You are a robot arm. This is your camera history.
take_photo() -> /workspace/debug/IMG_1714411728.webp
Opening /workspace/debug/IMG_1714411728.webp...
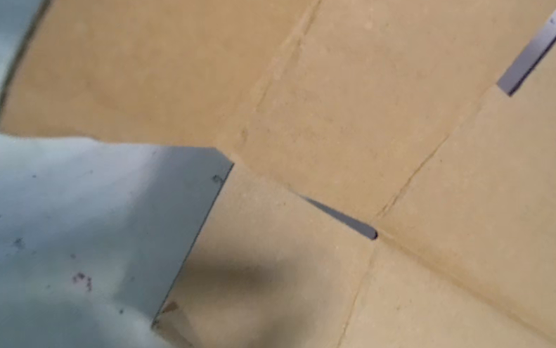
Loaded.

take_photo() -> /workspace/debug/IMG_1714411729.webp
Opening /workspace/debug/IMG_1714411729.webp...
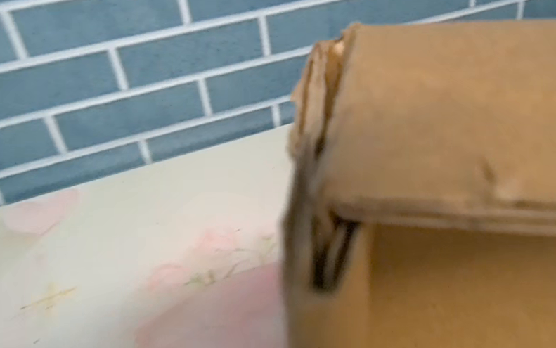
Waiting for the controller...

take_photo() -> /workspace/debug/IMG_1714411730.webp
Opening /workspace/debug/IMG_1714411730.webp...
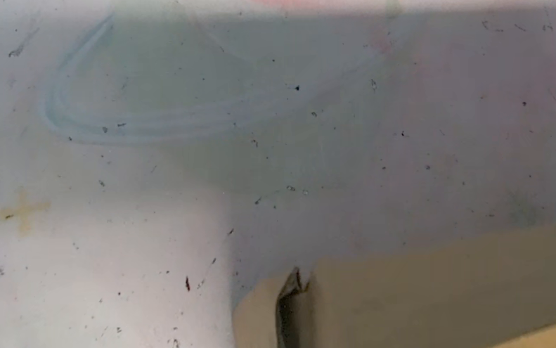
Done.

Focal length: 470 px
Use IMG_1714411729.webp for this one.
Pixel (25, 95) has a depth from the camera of 392 millimetres.
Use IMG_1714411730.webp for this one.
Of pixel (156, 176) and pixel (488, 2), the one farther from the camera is pixel (488, 2).
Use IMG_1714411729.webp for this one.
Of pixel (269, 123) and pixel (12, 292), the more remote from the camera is pixel (269, 123).
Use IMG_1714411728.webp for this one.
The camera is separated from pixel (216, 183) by 129 millimetres.
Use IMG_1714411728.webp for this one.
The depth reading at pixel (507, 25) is 102 millimetres.
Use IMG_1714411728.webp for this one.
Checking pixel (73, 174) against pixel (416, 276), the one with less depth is pixel (73, 174).
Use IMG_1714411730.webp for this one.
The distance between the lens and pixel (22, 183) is 267 millimetres.
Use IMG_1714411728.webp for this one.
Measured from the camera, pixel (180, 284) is 124 millimetres away.
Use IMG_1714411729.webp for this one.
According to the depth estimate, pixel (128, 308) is 285 millimetres from the camera.
